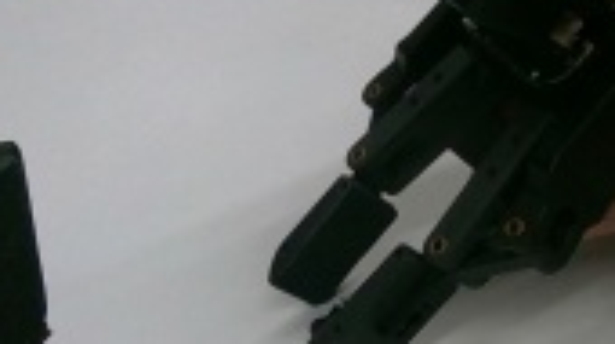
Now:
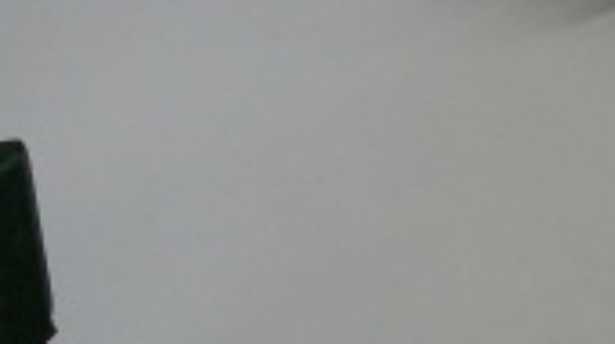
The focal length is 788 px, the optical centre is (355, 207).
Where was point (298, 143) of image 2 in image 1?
[326, 144]
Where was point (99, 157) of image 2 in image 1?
[139, 153]
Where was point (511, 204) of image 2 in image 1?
hidden
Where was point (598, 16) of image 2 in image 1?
out of view
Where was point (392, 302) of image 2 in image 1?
hidden
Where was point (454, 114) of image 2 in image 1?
hidden
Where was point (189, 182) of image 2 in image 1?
[223, 178]
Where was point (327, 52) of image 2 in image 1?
[355, 61]
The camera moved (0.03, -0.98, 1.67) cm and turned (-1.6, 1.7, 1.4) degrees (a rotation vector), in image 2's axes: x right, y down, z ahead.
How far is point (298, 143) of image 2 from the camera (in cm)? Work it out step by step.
In image 1: (326, 144)
Lens distortion: small
Without the rotation = (326, 144) rotated by (1.6, -1.7, -1.4) degrees = (301, 123)
Shift in y = 123 − 143 = -20 px
Pixels from centre = 123 − 207 = -84 px
Depth = (focal length × move down − pixels from centre × move ahead) / shift = (788 × (-0.98) − (-84) × 1.67) / (-20) = (-772.24 − (-140.28)) / (-20) = -631.96 / (-20) = 31.6 cm
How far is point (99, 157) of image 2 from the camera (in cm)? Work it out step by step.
In image 1: (139, 153)
Lens distortion: small
Without the rotation = (139, 153) rotated by (1.6, -1.7, -1.4) degrees = (112, 136)
Shift in y = 136 − 157 = -21 px
Pixels from centre = 136 − 207 = -71 px
Depth = (focal length × move down − pixels from centre × move ahead) / shift = (788 × (-0.98) − (-71) × 1.67) / (-21) = (-772.24 − (-118.57)) / (-21) = -653.67 / (-21) = 31.1 cm
